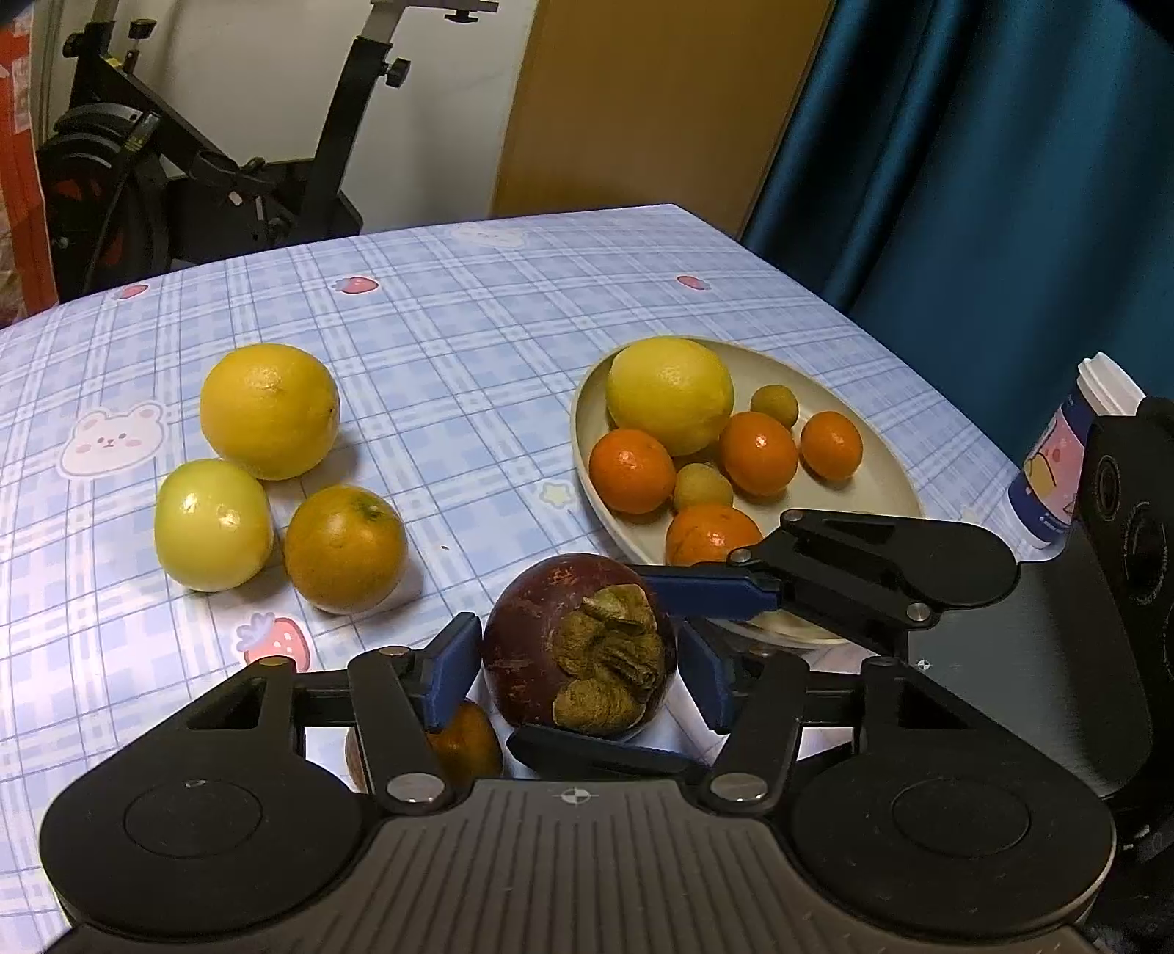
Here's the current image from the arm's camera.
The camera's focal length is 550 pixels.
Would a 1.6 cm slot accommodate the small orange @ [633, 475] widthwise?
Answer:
no
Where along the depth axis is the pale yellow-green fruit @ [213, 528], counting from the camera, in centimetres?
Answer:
The depth at the pale yellow-green fruit @ [213, 528] is 14.7 cm.
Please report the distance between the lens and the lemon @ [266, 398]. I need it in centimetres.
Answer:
The distance from the camera to the lemon @ [266, 398] is 17.4 cm.
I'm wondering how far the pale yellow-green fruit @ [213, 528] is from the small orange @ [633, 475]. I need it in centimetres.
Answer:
The distance separating the small orange @ [633, 475] and the pale yellow-green fruit @ [213, 528] is roughly 15.6 cm.
